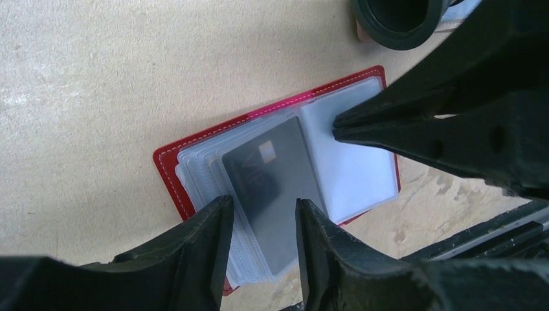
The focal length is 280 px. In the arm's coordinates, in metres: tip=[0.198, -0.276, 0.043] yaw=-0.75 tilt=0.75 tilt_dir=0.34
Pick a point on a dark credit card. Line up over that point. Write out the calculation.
Dark credit card: at (272, 188)
Going straight down, the gripper lands at: (256, 195)
Error right in the picture ≈ 0.011 m
Error up in the picture ≈ 0.003 m
Picture right, in the arm's axes = (cos(yaw), sin(yaw)) = (cos(-0.75), sin(-0.75)) = (0.732, -0.682)
Picture up, in the arm's axes = (-sin(yaw), cos(yaw)) = (0.682, 0.732)
Move = error right × picture right + error up × picture up = 0.011 × (0.732, -0.682) + 0.003 × (0.682, 0.732) = (0.010, -0.005) m
Goal = tip + move = (0.198, -0.276) + (0.010, -0.005) = (0.208, -0.281) m
Distance to move = √(0.010² + (-0.005)²) = 0.011 m
Lined up before the move (within 0.02 m)? 0.011 < 0.02, so yes
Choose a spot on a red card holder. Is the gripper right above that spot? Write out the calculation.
Red card holder: at (167, 170)
Going straight down, the gripper lands at: (256, 195)
Error right in the picture ≈ -0.046 m
Error up in the picture ≈ 0.016 m
Picture right, in the arm's axes = (cos(yaw), sin(yaw)) = (cos(-0.75), sin(-0.75)) = (0.732, -0.682)
Picture up, in the arm's axes = (-sin(yaw), cos(yaw)) = (0.682, 0.732)
Move = error right × picture right + error up × picture up = -0.046 × (0.732, -0.682) + 0.016 × (0.682, 0.732) = (-0.023, 0.043) m
Goal = tip + move = (0.198, -0.276) + (-0.023, 0.043) = (0.175, -0.233) m
Distance to move = √((-0.023)² + 0.043²) = 0.049 m
Lined up (within 0.02 m)? 0.049 ≥ 0.02, so no
